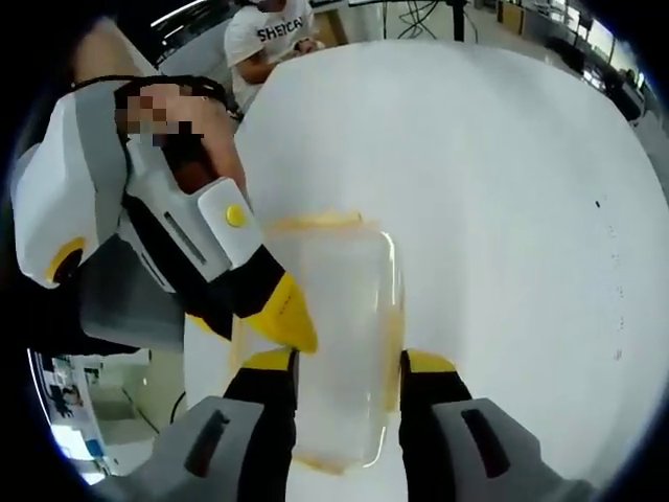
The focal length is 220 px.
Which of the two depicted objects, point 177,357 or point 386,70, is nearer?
point 177,357

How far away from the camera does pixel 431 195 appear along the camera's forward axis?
0.693ft

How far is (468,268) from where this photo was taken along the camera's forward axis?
0.18 metres

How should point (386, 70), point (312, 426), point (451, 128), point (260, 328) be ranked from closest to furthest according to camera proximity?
point (260, 328) < point (312, 426) < point (451, 128) < point (386, 70)

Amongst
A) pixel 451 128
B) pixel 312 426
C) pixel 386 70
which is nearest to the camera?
pixel 312 426

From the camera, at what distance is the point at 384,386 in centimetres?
17.2

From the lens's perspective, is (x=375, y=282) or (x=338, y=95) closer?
(x=375, y=282)

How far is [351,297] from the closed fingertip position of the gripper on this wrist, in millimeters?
77

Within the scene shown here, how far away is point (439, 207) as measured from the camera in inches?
8.08

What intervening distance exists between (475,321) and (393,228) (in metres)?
0.12

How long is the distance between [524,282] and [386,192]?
172mm

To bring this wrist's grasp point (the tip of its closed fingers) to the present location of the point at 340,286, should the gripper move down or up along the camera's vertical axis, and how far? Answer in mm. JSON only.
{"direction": "up", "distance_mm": 25}

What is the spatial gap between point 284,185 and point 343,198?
8.4 cm

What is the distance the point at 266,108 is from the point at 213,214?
0.41 m

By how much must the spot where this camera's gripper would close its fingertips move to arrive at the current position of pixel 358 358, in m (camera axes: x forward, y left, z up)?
(0.058, -0.003, -0.039)

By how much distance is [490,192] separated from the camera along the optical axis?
0.636 ft

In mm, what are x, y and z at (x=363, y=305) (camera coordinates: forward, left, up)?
(199, -19, -47)

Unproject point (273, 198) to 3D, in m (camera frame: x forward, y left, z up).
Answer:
(0.265, 0.087, 0.071)

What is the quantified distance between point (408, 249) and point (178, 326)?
0.34m

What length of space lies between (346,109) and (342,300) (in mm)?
273

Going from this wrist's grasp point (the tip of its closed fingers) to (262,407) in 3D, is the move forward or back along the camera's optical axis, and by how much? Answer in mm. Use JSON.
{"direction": "back", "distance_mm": 72}

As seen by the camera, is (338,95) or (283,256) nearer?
(283,256)

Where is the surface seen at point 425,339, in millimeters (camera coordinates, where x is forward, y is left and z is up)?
(175, -73, -75)

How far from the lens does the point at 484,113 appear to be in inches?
8.80

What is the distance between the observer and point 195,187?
2.64 inches

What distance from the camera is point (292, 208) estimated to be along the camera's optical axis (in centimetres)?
25.1

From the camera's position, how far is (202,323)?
0.426 ft
